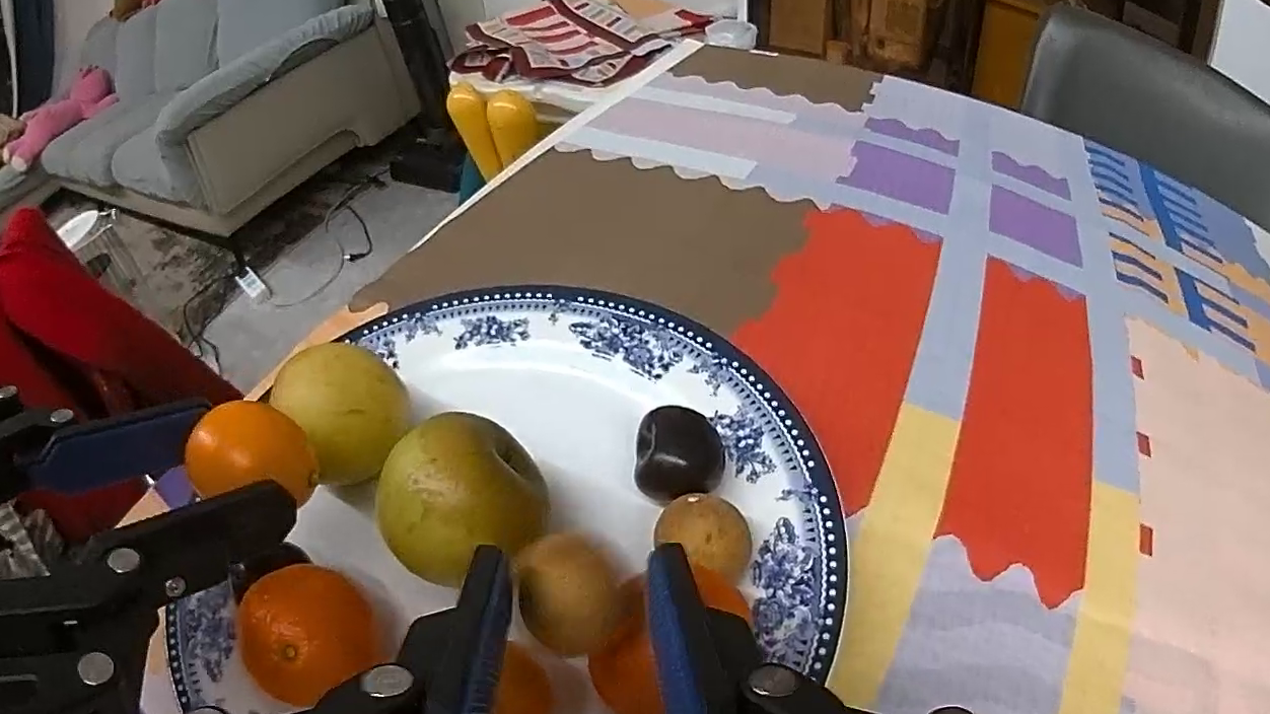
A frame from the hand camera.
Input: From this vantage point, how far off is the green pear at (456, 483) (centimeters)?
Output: The estimated depth of the green pear at (456, 483) from the camera is 15.4 cm.
